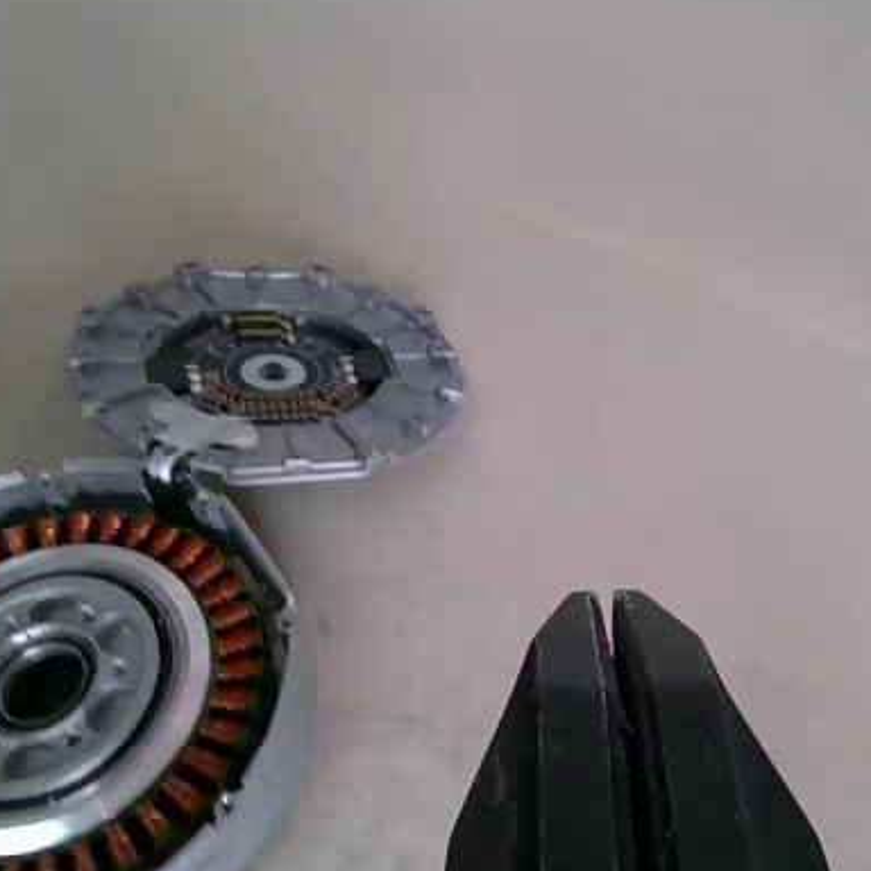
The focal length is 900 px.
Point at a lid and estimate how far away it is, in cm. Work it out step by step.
Location: (268, 377)
Endpoints: (70, 369), (460, 383)
Span in the image = √((460 − 70)² + (383 − 369)²) = 390 px
Actual span ≈ 8.6 cm
Depth = focal length × actual span / span in the image = 900 × 8.6 / 390 = 19.8 cm
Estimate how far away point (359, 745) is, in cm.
17.3
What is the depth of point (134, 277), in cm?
25.4
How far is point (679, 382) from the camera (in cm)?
23.4
